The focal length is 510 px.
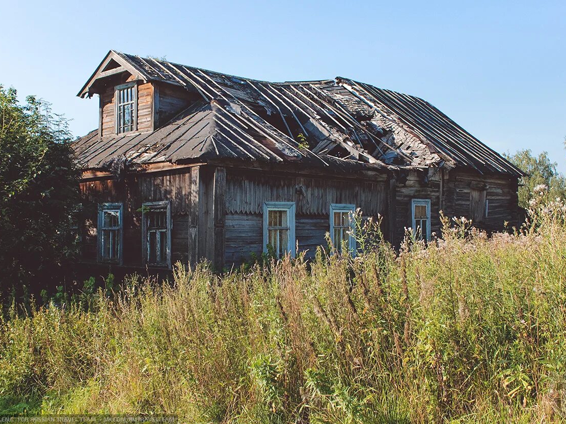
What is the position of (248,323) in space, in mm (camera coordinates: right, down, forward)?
(-331, 1084, 4881)

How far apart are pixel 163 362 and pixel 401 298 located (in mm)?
2396

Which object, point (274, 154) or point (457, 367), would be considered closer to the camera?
point (457, 367)

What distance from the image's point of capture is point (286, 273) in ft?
16.0

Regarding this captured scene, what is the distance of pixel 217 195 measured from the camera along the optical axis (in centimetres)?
970

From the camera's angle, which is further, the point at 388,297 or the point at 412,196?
the point at 412,196

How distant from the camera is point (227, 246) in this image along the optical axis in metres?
10.0

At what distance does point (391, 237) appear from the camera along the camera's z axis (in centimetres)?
1337

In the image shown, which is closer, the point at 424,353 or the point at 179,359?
the point at 424,353

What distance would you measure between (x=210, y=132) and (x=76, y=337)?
17.3 ft

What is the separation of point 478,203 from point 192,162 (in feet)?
36.7

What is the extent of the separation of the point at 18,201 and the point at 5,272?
3.97 ft

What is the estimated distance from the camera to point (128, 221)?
11452 millimetres

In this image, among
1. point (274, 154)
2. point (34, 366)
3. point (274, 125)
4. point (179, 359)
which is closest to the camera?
point (179, 359)

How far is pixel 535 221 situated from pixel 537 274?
983 mm

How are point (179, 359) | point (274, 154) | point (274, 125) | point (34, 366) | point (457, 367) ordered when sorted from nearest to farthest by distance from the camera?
1. point (457, 367)
2. point (179, 359)
3. point (34, 366)
4. point (274, 154)
5. point (274, 125)

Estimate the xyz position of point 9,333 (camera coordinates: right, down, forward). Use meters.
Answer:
(-3.60, 1.60, 6.58)

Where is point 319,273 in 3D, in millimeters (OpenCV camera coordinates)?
(345, 581, 4770)

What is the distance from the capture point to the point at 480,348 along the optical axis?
3760 millimetres

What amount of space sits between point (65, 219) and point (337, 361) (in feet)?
21.9

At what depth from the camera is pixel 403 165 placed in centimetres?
1410

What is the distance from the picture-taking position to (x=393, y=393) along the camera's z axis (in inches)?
154

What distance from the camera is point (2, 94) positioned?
9.39 meters
